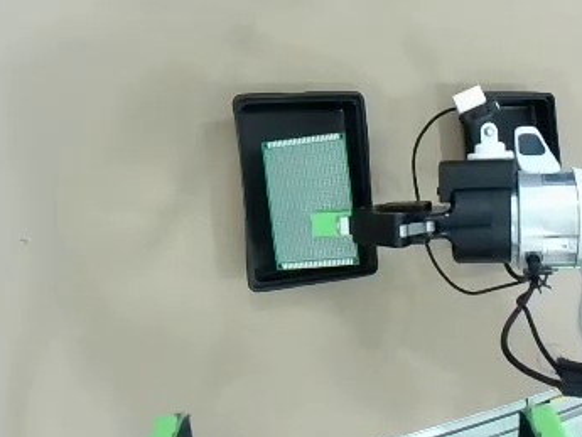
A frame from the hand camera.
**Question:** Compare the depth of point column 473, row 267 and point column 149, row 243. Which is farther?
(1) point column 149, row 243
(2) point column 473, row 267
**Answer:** (2)

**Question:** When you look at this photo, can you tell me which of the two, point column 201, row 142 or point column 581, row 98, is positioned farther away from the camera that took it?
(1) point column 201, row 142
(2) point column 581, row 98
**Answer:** (2)

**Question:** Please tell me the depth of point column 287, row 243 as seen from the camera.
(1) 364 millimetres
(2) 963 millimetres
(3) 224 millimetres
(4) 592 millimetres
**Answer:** (4)

